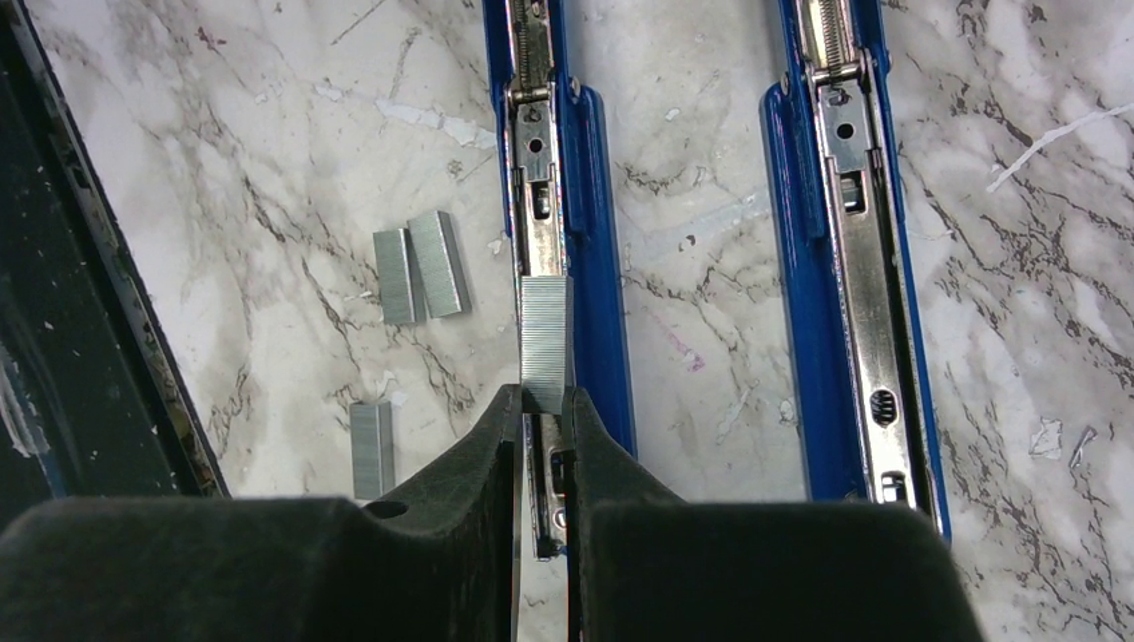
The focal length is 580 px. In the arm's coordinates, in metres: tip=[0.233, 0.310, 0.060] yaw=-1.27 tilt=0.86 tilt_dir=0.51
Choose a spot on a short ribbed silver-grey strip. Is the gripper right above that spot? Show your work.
Short ribbed silver-grey strip: pixel (544, 290)
Where the gripper would land: (587, 375)
Offset right in the picture ≈ -0.001 m
Offset up in the picture ≈ 0.027 m
Picture right, in the arm's axes = (cos(yaw), sin(yaw)) = (cos(-1.27), sin(-1.27)) = (0.296, -0.955)
Picture up, in the arm's axes = (-sin(yaw), cos(yaw)) = (0.955, 0.296)
Move = offset right × picture right + offset up × picture up = -0.001 × (0.296, -0.955) + 0.027 × (0.955, 0.296) = (0.025, 0.009) m
Target = tip + move = (0.233, 0.310) + (0.025, 0.009) = (0.258, 0.319) m
Distance to move = √(0.025² + 0.009²) = 0.027 m
Lined up (within 0.02 m)? 0.027 ≥ 0.02, so no
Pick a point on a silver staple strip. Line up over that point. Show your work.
Silver staple strip: pixel (431, 228)
Where the gripper would land: (587, 375)
Offset right in the picture ≈ -0.052 m
Offset up in the picture ≈ 0.051 m
Picture right, in the arm's axes = (cos(yaw), sin(yaw)) = (cos(-1.27), sin(-1.27)) = (0.296, -0.955)
Picture up, in the arm's axes = (-sin(yaw), cos(yaw)) = (0.955, 0.296)
Move = offset right × picture right + offset up × picture up = -0.052 × (0.296, -0.955) + 0.051 × (0.955, 0.296) = (0.033, 0.065) m
Target = tip + move = (0.233, 0.310) + (0.033, 0.065) = (0.266, 0.375) m
Distance to move = √(0.033² + 0.065²) = 0.073 m
Already lined up (within 0.02 m)? 0.073 ≥ 0.02, so no
